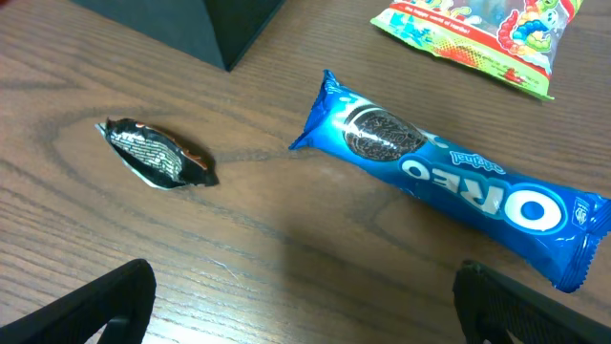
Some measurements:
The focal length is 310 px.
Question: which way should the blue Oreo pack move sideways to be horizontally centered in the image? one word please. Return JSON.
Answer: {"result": "left"}

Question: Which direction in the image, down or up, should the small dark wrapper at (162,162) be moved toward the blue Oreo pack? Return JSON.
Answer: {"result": "down"}

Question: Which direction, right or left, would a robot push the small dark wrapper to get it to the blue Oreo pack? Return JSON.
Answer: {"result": "right"}

